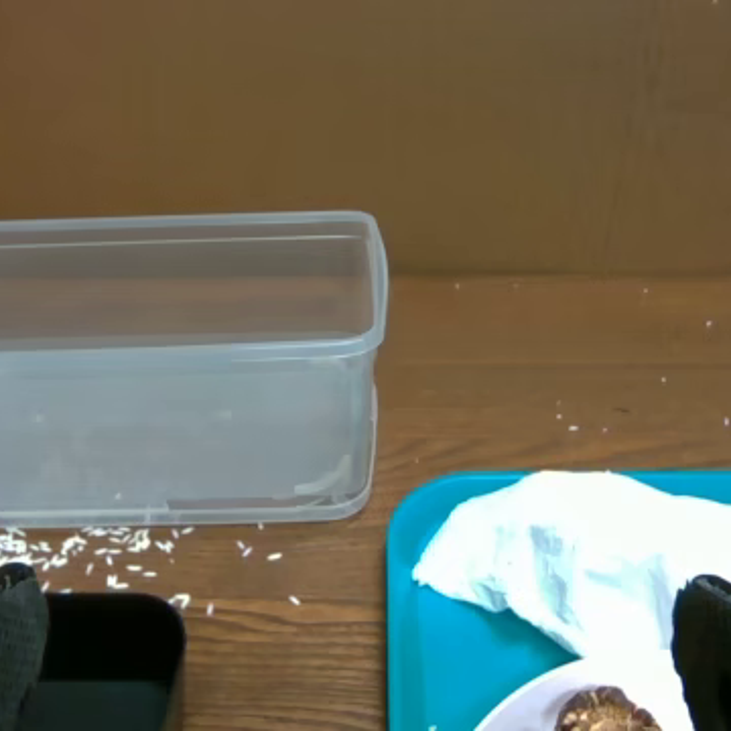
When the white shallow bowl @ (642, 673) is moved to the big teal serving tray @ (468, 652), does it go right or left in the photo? Left
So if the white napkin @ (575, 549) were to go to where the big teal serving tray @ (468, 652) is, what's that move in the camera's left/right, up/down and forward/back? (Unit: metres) 0.042 metres to the left, 0.044 metres down and 0.005 metres forward
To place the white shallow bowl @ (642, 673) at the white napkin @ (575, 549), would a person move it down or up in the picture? Up
